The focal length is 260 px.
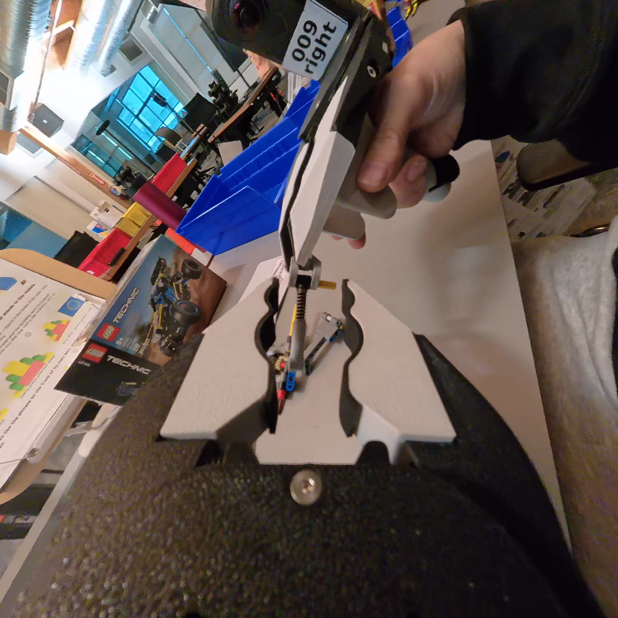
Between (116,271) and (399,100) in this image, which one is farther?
(116,271)

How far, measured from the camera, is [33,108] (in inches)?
186.12

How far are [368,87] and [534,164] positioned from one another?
27.9 cm

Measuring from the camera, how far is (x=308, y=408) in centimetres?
25.2

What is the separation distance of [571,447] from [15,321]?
2.215 ft

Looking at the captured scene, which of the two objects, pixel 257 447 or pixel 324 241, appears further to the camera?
pixel 324 241

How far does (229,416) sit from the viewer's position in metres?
0.07

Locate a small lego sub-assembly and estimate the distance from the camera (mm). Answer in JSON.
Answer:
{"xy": [296, 344], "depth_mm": 139}

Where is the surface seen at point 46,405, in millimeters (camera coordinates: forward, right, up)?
(376, -381, -139)

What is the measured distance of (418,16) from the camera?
30.75 inches

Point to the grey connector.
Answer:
(306,272)

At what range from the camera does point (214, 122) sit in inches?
129.32

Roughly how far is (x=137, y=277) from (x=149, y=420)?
40.0cm

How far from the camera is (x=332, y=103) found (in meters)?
0.14

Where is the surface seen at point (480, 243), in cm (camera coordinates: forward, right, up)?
(23.4, 15.5, 5.9)

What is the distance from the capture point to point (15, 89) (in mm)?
3623

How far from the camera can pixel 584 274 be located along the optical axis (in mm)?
218

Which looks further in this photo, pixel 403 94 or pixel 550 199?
pixel 550 199

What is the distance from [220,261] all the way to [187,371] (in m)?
0.58
